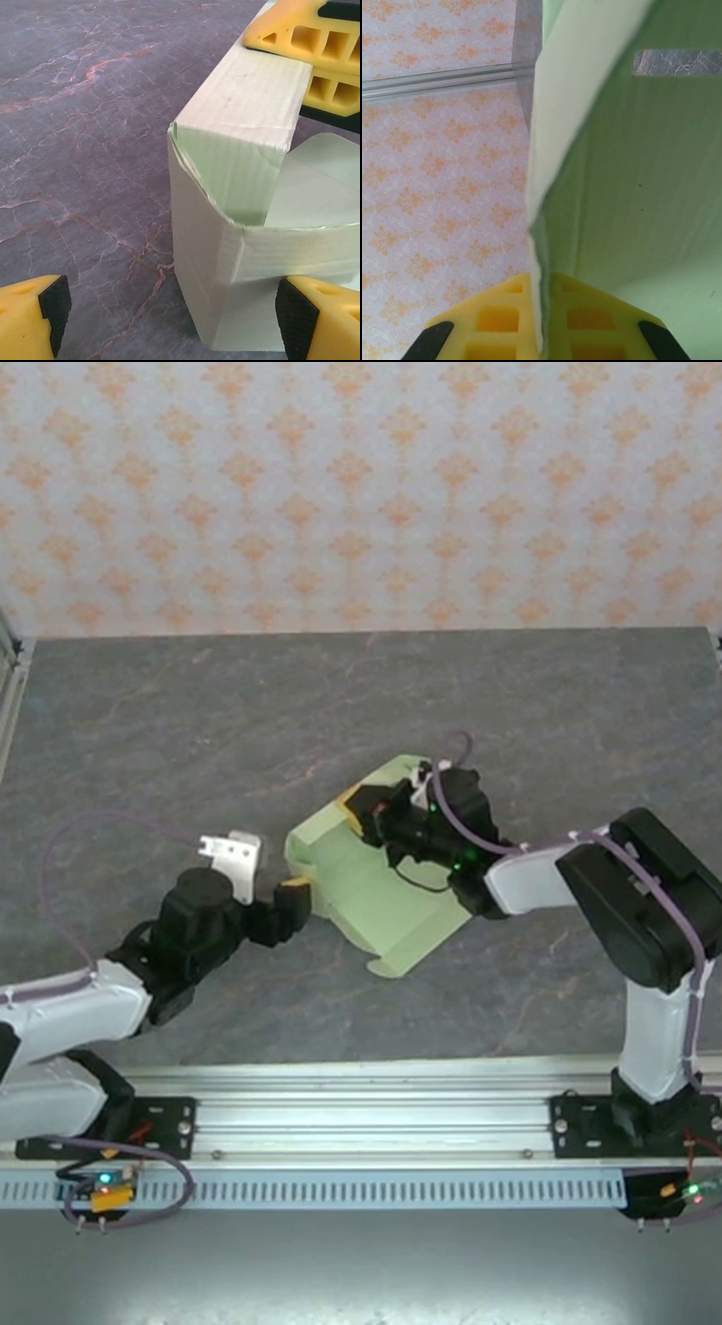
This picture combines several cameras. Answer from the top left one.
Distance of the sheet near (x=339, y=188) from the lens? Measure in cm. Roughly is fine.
Depth: 24 centimetres.

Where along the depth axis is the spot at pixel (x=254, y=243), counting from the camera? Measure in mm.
The depth is 82 millimetres.

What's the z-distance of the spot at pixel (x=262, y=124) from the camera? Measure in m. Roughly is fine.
Maybe 0.10 metres.

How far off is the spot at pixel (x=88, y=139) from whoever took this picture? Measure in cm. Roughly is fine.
Approximately 22 centimetres.

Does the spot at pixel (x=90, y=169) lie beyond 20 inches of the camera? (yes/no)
no

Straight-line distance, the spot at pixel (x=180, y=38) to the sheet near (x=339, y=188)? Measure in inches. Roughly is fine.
Around 9 inches.

